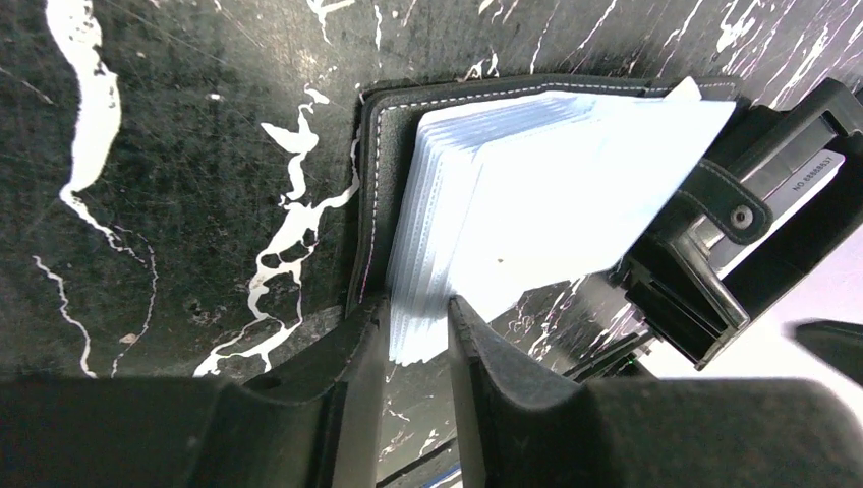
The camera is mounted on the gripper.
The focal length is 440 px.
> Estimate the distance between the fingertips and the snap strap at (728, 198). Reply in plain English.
Estimated at 6.1 in.
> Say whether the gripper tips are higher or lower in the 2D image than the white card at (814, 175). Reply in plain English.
In the 2D image, the gripper tips appear lower than the white card at (814, 175).
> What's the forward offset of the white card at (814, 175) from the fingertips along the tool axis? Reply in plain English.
About 3.6 in.
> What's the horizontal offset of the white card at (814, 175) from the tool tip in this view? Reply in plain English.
Something like 8.0 in to the right.
